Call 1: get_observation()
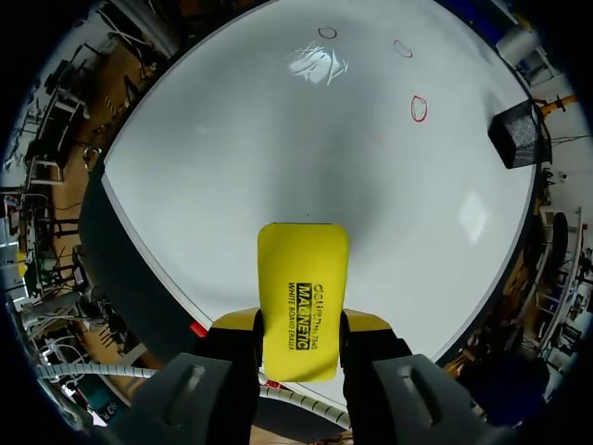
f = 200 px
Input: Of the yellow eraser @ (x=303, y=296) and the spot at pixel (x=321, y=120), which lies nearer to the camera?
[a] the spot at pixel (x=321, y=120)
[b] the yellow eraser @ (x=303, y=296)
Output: b
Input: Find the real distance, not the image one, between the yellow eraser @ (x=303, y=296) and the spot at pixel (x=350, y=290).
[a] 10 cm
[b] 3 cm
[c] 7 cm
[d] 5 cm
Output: a
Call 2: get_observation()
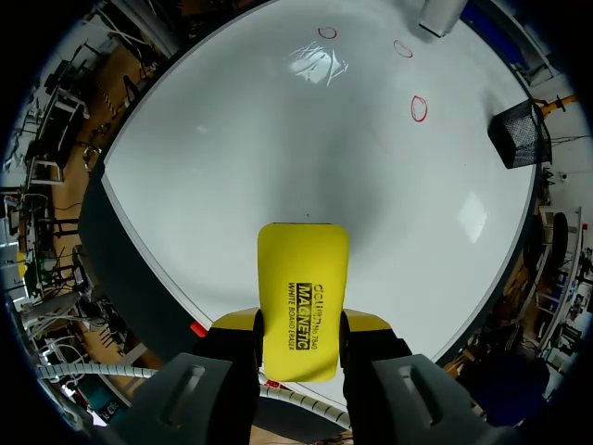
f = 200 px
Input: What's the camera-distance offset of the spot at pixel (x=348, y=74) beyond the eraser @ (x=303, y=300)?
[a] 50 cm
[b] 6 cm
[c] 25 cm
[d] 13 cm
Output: b
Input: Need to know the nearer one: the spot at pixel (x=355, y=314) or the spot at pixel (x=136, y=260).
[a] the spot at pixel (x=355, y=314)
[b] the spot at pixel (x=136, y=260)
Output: a
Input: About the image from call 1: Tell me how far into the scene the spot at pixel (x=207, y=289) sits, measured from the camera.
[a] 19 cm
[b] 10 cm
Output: a
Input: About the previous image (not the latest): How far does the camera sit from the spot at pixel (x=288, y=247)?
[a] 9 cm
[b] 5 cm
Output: a
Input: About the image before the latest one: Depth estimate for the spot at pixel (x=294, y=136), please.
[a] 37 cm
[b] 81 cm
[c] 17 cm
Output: c
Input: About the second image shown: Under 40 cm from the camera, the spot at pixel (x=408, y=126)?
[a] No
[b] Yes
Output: b
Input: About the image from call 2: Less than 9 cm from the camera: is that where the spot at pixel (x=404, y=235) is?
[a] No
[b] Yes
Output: a
